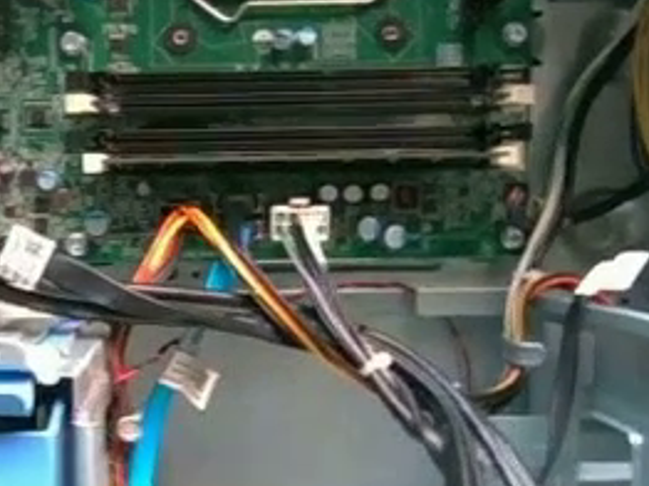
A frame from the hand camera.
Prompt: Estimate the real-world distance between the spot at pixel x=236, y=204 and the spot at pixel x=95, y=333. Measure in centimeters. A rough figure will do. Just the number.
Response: 6

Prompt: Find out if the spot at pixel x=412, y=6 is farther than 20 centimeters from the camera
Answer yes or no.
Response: Yes

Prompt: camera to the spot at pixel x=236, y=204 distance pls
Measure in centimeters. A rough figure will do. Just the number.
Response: 33

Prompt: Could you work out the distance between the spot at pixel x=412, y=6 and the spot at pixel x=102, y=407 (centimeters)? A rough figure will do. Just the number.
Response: 19

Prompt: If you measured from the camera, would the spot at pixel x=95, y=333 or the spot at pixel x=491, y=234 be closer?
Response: spot at pixel x=95, y=333

